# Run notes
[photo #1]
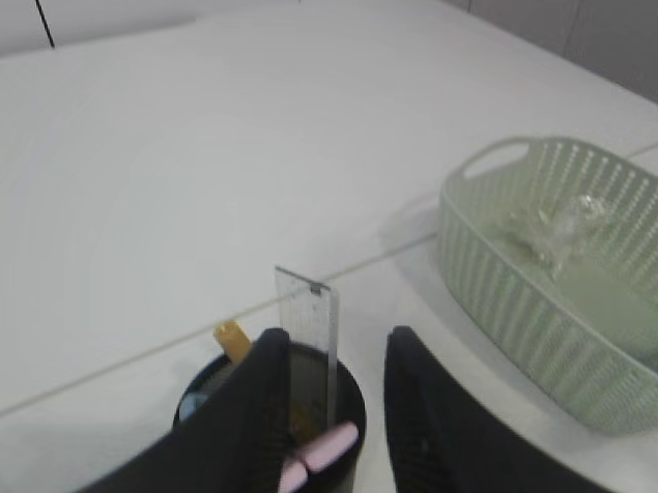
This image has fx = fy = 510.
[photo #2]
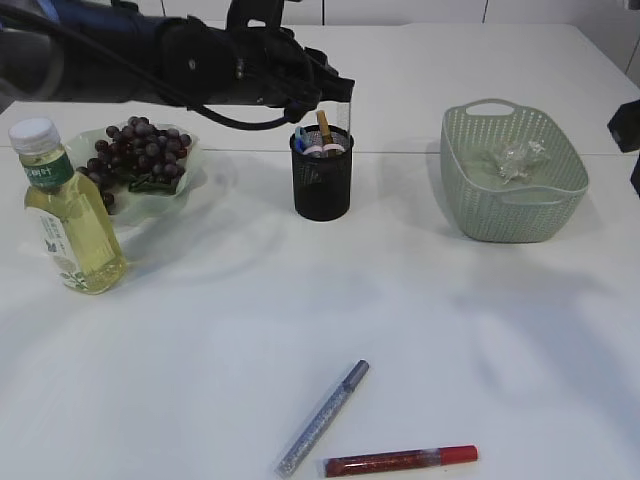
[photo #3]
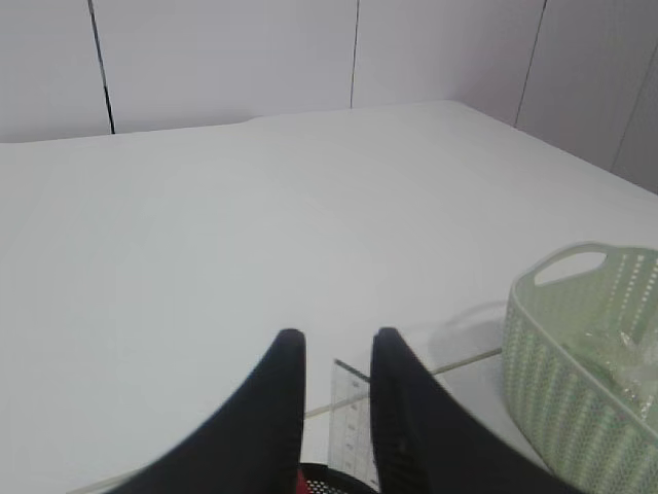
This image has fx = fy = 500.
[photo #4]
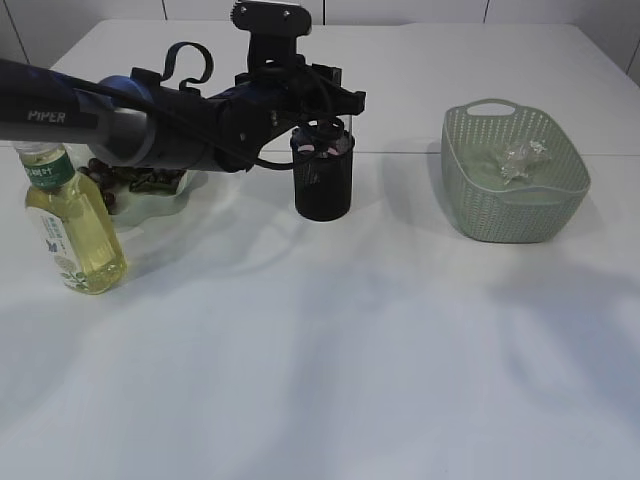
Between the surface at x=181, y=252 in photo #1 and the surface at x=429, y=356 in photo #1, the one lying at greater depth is the surface at x=181, y=252 in photo #1.
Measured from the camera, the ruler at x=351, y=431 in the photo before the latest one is 174 mm away.
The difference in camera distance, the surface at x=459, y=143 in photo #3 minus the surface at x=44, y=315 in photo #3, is 387 mm.
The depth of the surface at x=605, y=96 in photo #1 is 651 mm.
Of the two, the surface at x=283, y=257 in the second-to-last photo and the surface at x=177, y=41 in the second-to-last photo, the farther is the surface at x=177, y=41 in the second-to-last photo.
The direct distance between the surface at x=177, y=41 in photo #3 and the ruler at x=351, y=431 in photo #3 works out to 722 mm.
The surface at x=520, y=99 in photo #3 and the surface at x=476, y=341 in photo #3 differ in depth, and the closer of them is the surface at x=476, y=341 in photo #3.
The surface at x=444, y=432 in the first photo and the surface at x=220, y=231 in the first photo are 400 mm apart.
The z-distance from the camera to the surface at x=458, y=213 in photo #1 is 338 mm.
